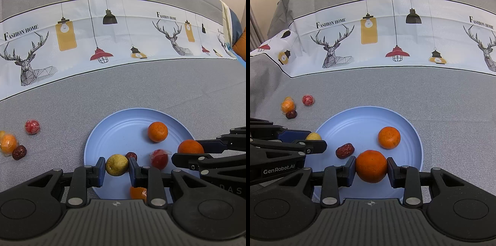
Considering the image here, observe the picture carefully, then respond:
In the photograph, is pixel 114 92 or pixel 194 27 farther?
pixel 194 27

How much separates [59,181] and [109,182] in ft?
0.45

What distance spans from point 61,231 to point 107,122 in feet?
0.72

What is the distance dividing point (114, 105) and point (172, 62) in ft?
1.10

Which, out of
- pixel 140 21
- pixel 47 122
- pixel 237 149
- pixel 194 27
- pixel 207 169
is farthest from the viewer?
pixel 194 27

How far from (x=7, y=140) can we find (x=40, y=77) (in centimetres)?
23.9

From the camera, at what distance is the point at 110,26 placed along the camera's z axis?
1.413 ft

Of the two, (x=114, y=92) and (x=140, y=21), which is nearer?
(x=114, y=92)

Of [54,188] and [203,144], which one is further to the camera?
[203,144]

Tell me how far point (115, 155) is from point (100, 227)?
0.10 m

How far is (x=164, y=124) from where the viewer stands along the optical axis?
10.81 inches

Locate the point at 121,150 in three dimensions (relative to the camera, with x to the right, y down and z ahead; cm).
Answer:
(-0.2, 4.8, 24.1)

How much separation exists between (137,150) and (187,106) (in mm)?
192

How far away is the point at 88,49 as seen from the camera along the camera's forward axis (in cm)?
42.5

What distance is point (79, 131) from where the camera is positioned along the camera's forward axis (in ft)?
0.86

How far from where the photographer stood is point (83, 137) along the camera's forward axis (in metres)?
0.25

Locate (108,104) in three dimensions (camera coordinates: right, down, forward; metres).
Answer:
(-0.033, -0.040, 0.315)

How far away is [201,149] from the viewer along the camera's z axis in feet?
0.52

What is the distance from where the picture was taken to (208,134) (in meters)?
0.28

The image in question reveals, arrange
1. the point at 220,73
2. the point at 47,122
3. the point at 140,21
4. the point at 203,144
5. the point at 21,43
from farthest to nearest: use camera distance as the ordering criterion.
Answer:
the point at 220,73 > the point at 140,21 > the point at 21,43 > the point at 47,122 > the point at 203,144

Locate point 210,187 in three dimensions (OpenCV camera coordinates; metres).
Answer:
(0.051, 0.037, 0.064)

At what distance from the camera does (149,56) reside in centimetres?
48.3

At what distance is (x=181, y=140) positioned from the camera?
0.26m
